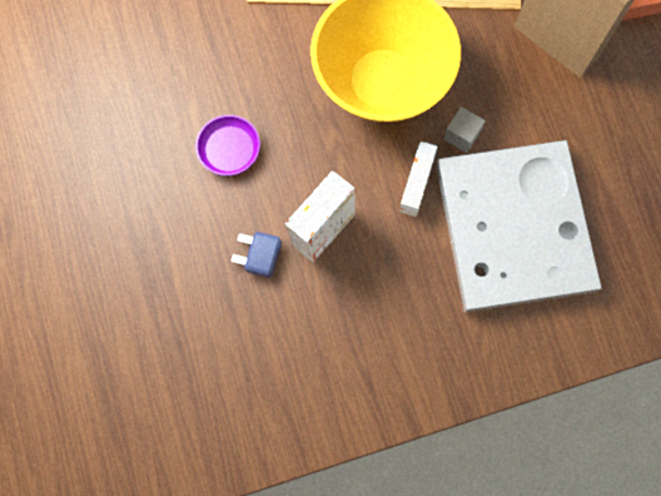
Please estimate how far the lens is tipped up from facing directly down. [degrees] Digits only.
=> 14
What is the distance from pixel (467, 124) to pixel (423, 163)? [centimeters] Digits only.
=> 6.2
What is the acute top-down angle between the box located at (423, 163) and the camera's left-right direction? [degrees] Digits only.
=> 72
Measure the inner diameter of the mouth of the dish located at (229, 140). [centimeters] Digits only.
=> 6.3
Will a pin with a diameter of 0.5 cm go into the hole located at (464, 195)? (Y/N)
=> Y.
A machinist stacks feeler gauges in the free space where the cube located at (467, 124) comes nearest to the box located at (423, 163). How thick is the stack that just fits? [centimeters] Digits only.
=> 2.2
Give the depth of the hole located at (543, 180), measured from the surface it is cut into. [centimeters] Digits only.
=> 0.7
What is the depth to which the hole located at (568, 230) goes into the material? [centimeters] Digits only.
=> 1.9
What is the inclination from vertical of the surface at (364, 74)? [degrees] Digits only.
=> 90
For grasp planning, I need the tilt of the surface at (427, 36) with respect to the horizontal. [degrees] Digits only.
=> 59
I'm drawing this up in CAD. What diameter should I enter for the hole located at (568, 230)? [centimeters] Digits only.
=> 2.0
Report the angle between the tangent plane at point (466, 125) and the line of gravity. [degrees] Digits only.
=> 90
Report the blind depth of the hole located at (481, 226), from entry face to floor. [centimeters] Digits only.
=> 1.0
